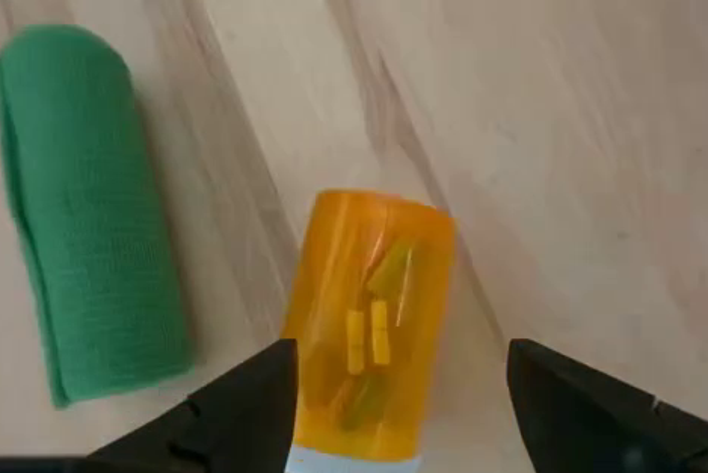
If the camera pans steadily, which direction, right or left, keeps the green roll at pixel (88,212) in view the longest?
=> Left.
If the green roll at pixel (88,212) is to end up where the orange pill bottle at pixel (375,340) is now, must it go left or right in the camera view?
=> Right.
